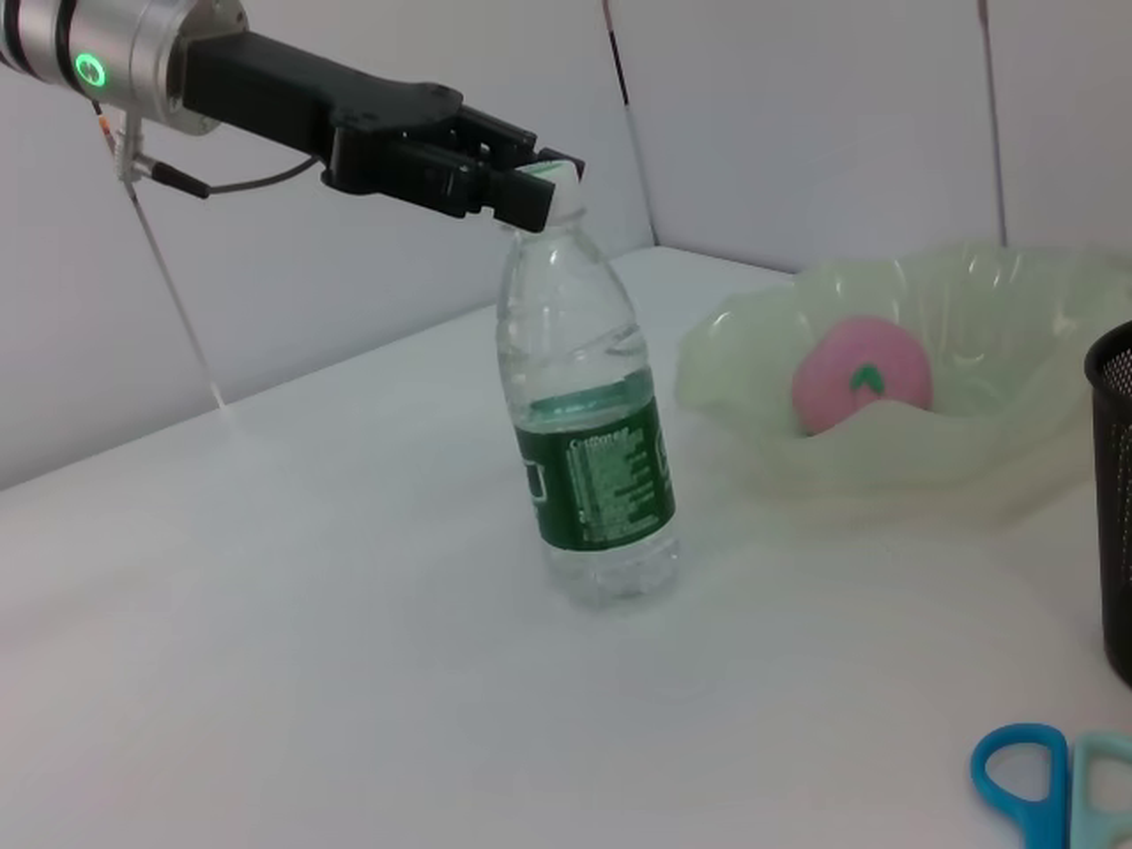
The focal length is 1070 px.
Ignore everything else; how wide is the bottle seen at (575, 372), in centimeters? 6.0
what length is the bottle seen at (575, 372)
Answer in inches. 7.2
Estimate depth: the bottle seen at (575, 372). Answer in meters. 0.418
